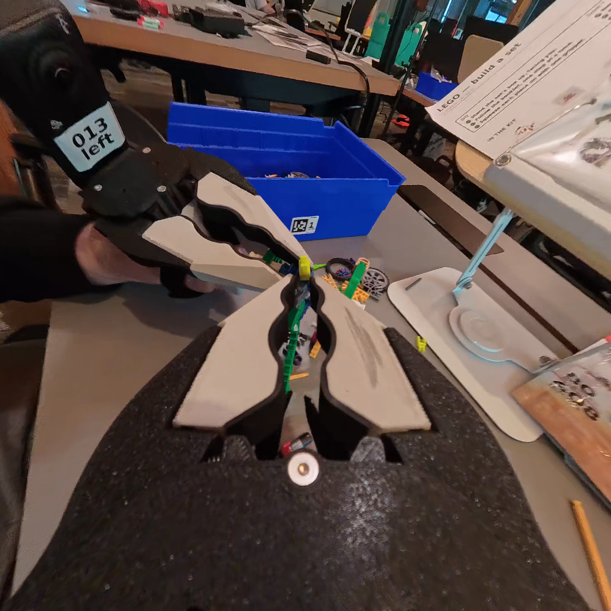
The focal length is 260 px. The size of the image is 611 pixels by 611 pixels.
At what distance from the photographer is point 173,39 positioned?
0.472m

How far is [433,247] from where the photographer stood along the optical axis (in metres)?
0.459

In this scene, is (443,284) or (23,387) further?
(443,284)

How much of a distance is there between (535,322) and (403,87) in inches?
87.56

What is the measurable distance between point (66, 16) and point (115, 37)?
1.704 ft

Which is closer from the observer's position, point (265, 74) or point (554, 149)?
point (554, 149)

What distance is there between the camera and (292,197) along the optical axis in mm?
313

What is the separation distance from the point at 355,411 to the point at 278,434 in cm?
17.2

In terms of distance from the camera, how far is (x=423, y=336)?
1.034 feet

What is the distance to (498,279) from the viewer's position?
435 mm

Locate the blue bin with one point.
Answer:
(284, 172)

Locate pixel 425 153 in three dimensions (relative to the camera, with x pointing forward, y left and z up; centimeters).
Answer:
(250.1, -117.5, 148.6)

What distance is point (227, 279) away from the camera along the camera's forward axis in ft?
0.506

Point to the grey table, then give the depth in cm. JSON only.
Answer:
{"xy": [99, 330], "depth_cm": 24.0}

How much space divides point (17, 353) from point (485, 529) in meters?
0.449

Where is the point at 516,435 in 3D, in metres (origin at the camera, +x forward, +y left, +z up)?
(0.257, -0.211, -0.130)

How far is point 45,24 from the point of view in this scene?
0.363 feet

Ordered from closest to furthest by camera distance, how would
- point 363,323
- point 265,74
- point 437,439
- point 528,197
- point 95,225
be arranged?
point 437,439 < point 363,323 < point 95,225 < point 528,197 < point 265,74

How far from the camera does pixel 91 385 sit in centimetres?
21.0
